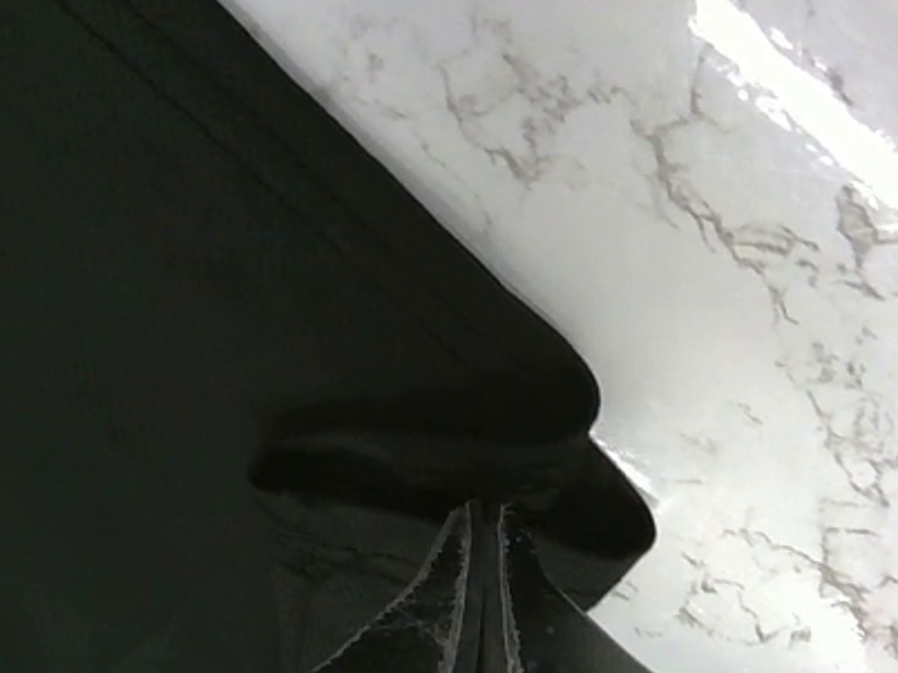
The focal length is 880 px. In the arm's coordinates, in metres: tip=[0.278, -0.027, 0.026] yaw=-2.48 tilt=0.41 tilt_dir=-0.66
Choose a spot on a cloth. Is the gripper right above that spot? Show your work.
Cloth: at (54, 276)
Going straight down, the gripper lands at: (490, 504)
Error right in the picture: about -0.075 m
Error up in the picture: about 0.040 m
Picture right, in the arm's axes = (cos(yaw), sin(yaw)) = (cos(-2.48), sin(-2.48)) = (-0.789, -0.614)
Picture up, in the arm's axes = (-sin(yaw), cos(yaw)) = (0.614, -0.789)
Move = error right * picture right + error up * picture up = -0.075 * (-0.789, -0.614) + 0.040 * (0.614, -0.789) = (0.084, 0.014) m
New position = tip + move = (0.278, -0.027) + (0.084, 0.014) = (0.362, -0.013) m
Distance to move = sqrt(0.084^2 + 0.014^2) = 0.085 m
Lined up (within 0.02 m)? 0.085 >= 0.02, so no
